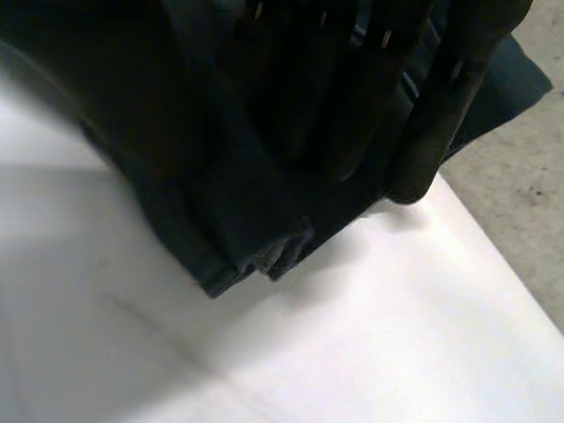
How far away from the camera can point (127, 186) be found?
0.447ft

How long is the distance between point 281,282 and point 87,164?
0.082 m

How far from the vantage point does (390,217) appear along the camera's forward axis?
29.6 centimetres

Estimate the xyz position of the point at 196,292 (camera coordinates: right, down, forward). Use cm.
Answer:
(-2.7, 2.5, 13.1)

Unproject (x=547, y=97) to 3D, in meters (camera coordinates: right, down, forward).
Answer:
(0.317, -0.136, 0.491)

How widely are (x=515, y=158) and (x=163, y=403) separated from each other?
531 millimetres

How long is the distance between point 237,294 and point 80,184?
0.061 metres

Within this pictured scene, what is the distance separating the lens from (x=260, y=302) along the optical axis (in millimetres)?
147

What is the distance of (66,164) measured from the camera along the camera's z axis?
0.124 meters

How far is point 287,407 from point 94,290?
0.066m

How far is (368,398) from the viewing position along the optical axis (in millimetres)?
156

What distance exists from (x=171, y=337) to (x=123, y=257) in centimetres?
2.7

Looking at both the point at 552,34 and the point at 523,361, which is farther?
the point at 552,34

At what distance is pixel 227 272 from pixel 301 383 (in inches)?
1.77

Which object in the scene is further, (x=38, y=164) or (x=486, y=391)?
(x=486, y=391)

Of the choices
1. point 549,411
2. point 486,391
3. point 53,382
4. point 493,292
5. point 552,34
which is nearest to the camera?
point 53,382

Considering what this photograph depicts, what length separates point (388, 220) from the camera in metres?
0.288

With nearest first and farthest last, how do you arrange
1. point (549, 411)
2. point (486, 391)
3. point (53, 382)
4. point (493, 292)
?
point (53, 382), point (486, 391), point (549, 411), point (493, 292)

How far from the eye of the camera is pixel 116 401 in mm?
94

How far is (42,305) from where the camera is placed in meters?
0.096

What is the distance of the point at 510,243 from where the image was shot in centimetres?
51.7

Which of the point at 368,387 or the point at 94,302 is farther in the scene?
the point at 368,387

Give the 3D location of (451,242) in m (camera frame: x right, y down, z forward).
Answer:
(0.151, 0.028, 0.373)
